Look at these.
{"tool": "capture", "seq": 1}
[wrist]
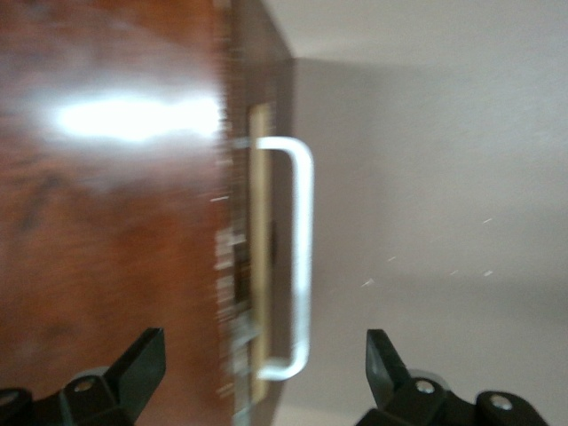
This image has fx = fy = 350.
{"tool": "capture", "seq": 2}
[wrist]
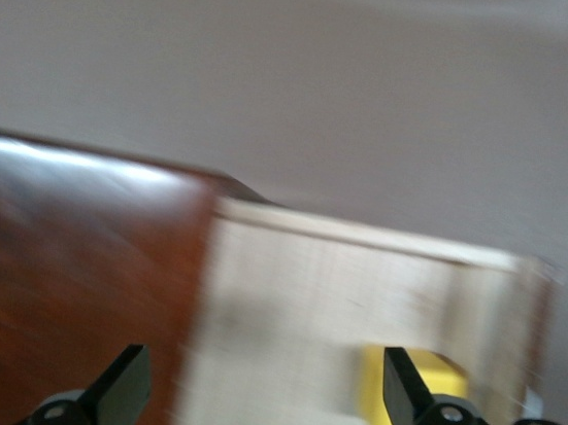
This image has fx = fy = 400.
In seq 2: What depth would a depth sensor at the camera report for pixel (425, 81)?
I'd estimate 0.403m.

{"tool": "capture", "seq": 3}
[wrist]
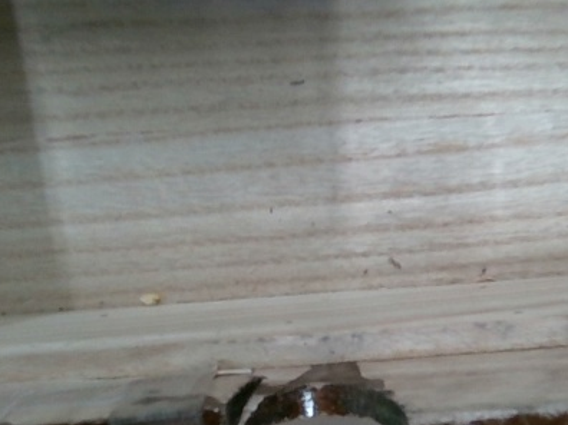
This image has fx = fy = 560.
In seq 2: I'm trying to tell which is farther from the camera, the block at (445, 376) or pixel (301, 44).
Farther: pixel (301, 44)

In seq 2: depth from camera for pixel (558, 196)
0.392m.

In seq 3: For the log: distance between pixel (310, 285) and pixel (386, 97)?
~0.072m

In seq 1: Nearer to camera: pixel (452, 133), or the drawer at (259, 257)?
The drawer at (259, 257) is closer to the camera.

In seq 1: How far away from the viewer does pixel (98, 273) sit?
0.190m.

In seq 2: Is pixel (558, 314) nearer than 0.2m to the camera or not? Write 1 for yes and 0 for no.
0

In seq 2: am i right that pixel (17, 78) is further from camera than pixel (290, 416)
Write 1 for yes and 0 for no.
1

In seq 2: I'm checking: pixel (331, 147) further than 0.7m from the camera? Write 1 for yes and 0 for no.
0

